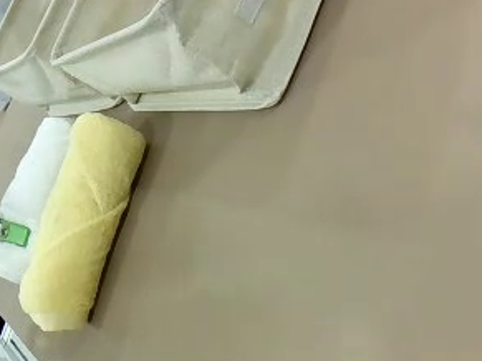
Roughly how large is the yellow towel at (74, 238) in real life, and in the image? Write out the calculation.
True size: about 22.1 cm
Endpoints: (44, 328), (115, 119)
Apparent size = sqrt((115 - 44)^2 + (328 - 119)^2) = 221 px
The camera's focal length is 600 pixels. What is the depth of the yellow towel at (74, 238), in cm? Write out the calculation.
Depth = focal length * true size / apparent size = 600 * 22.1 / 221 = 60.0 cm
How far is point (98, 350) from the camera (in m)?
0.58
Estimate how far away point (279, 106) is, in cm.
47.9
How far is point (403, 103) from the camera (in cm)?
37.4
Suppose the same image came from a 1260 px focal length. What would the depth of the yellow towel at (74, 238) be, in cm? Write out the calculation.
Depth = focal length * true size / apparent size = 1260 * 22.1 / 221 = 126.0 cm
